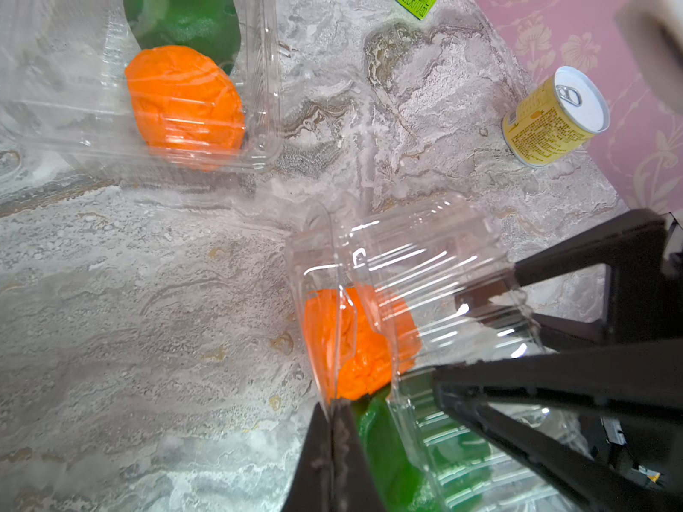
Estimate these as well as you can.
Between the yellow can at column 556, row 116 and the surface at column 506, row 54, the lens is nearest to the yellow can at column 556, row 116.
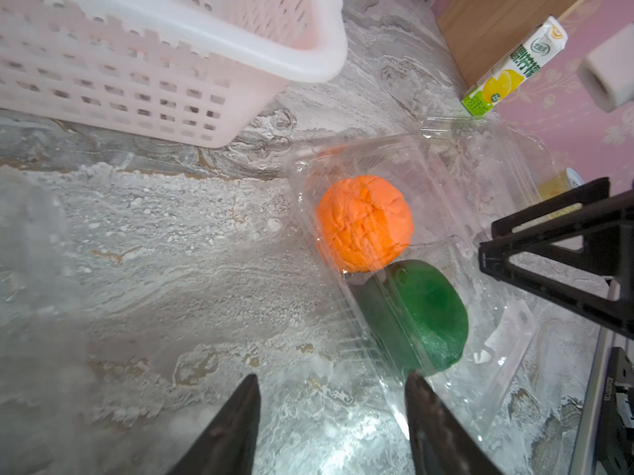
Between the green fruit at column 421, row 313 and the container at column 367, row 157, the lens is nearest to the green fruit.
